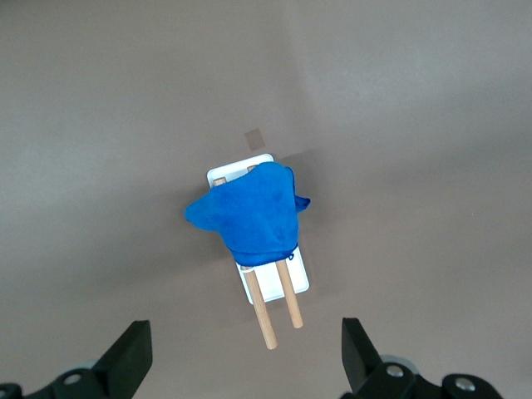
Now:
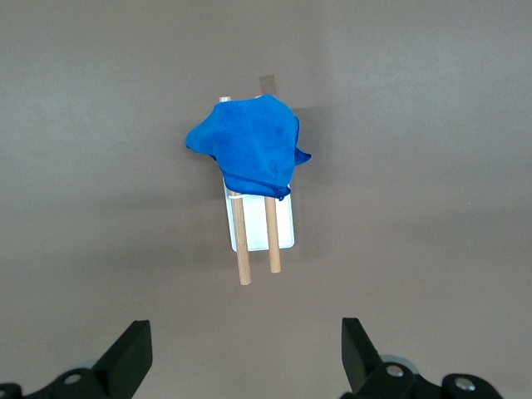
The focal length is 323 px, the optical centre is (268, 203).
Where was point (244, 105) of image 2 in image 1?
[240, 183]
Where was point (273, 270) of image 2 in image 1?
[295, 325]
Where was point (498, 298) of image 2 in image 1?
[514, 296]
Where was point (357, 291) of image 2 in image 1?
[378, 316]
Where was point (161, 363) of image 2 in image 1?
out of view
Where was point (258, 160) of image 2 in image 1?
[263, 232]
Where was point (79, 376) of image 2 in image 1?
on the gripper
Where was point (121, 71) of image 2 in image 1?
[105, 154]
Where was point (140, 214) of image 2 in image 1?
[151, 286]
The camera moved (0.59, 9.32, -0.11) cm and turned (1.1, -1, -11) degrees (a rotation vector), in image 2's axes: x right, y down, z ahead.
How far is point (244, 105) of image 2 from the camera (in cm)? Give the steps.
Match in image 1: (240, 183)
Lens distortion: small
Corrected for the turn = (240, 183) rotated by (-1.1, 1, 11) degrees = (249, 185)
Parallax in y = 185 - 105 = 80 px
Pixels from centre = 185 - 203 = -18 px
Depth = (focal length × move down - pixels from centre × move ahead) / parallax = (323 × 9.32 - (-18) × (-0.11)) / 80 = (3010.36 - 1.98) / 80 = 3008.38 / 80 = 37.6 cm
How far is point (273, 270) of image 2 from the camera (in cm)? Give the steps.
Match in image 1: (295, 325)
Lens distortion: small
Corrected for the turn = (295, 325) rotated by (-1.1, 1, 11) degrees = (276, 336)
Parallax in y = 336 - 270 = 66 px
Pixels from centre = 336 - 203 = 133 px
Depth = (focal length × move down - pixels from centre × move ahead) / parallax = (323 × 9.32 - 133 × (-0.11)) / 66 = (3010.36 - (-14.63)) / 66 = 3024.99 / 66 = 45.8 cm
